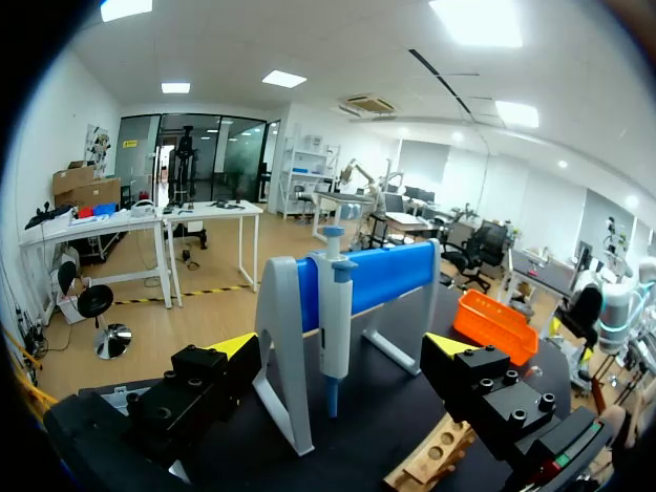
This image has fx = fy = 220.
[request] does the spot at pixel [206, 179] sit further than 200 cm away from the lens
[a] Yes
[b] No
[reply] [a]
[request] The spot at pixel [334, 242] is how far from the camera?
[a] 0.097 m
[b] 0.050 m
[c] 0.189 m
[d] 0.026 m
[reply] [c]
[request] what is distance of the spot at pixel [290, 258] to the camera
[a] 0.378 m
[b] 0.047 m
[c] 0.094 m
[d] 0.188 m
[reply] [d]
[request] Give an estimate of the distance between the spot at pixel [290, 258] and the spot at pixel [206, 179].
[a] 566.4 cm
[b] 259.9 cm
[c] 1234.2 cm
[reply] [a]
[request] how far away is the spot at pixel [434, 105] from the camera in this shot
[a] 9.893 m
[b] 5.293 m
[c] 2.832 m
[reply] [c]
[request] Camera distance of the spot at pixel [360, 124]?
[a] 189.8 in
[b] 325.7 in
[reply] [a]
